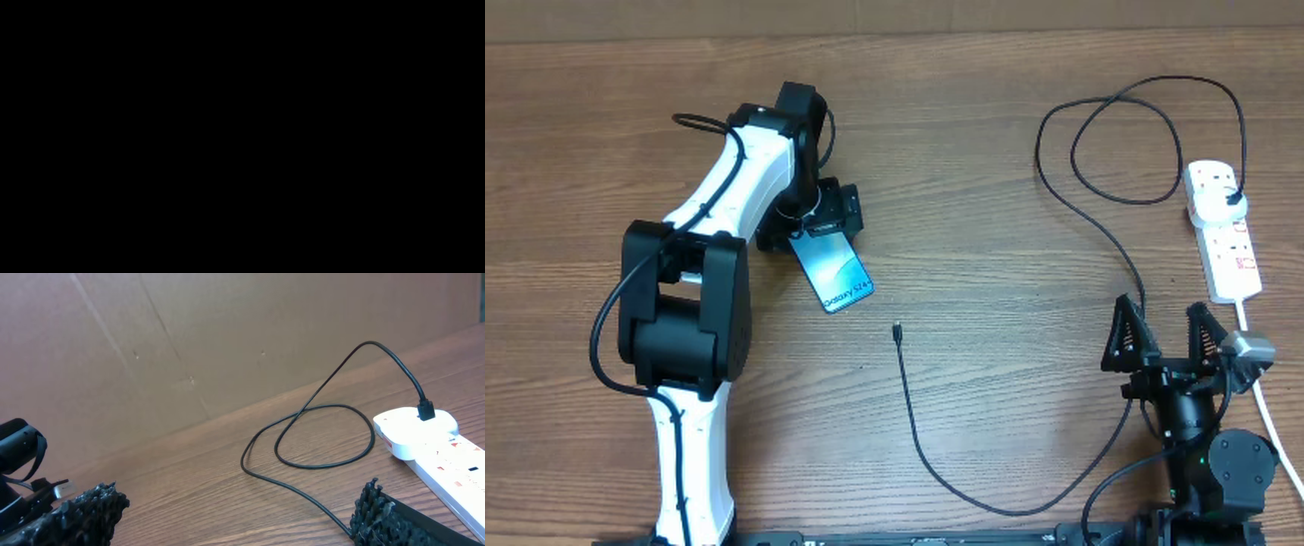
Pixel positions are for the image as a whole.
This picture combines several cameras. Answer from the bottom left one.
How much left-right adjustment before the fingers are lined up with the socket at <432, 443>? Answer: 20.9 centimetres to the right
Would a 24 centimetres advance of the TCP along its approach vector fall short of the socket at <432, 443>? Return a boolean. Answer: false
